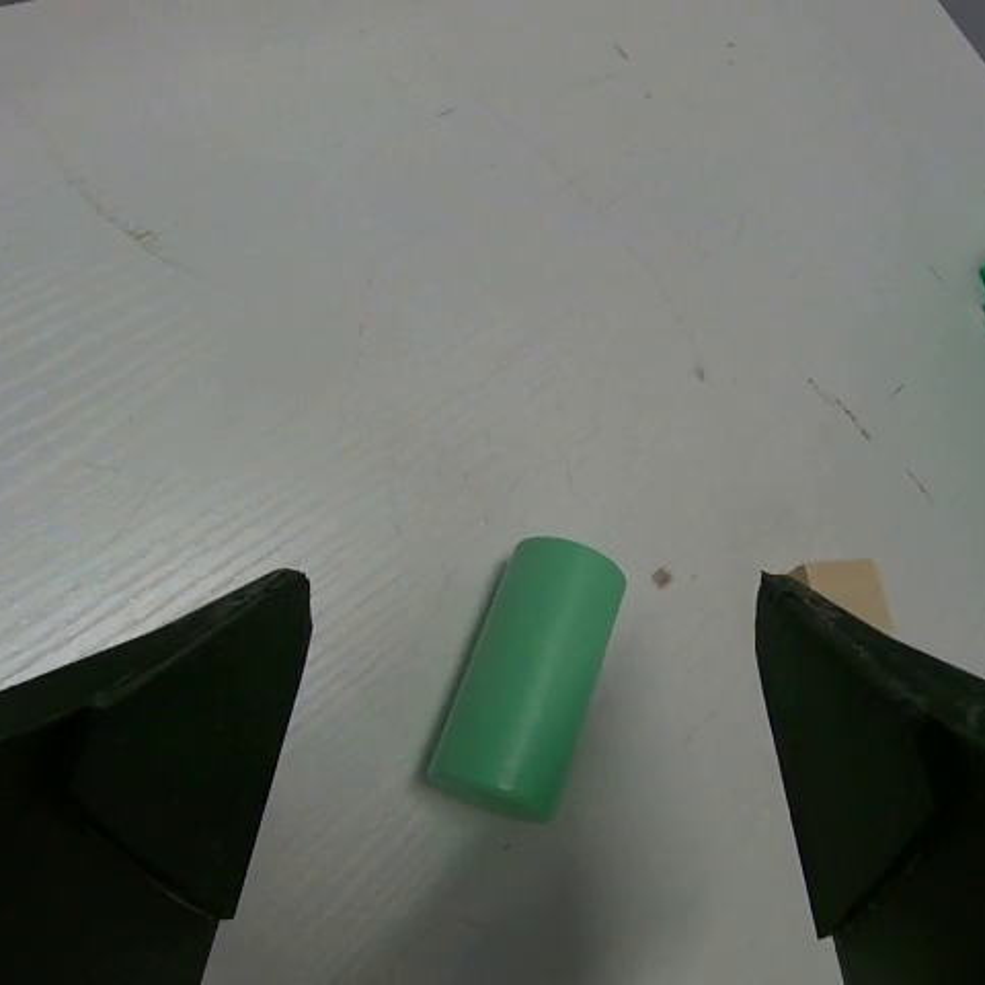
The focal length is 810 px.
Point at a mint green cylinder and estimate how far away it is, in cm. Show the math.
Position in the image: (530, 676)
Edge pixels: (484, 807), (582, 544)
Span in the image = sqrt((582 - 484)^2 + (807 - 544)^2) = 281 px
Real span: about 6.4 cm
Distance from the camera = focal length * real span / span in the image = 810 * 6.4 / 281 = 18.4 cm
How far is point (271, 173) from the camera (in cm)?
21.2
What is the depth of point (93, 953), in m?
0.083
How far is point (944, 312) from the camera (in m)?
0.341
